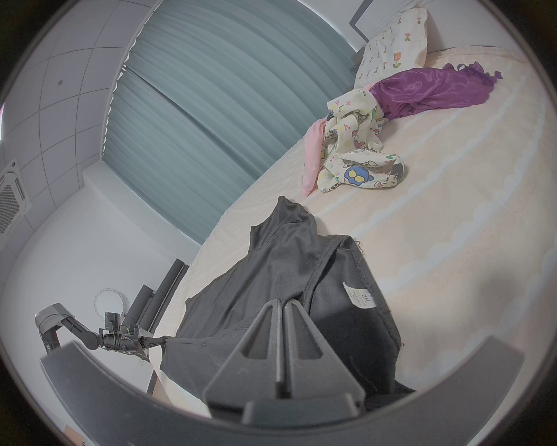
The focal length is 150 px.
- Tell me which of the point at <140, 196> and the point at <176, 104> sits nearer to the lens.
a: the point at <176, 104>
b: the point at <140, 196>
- a
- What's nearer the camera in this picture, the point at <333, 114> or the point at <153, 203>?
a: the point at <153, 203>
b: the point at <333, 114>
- b
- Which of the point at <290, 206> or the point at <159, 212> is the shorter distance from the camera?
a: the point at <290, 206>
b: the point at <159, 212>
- a
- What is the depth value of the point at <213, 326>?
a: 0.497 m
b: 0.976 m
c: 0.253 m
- c
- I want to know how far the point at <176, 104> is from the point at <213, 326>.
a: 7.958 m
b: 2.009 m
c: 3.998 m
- b
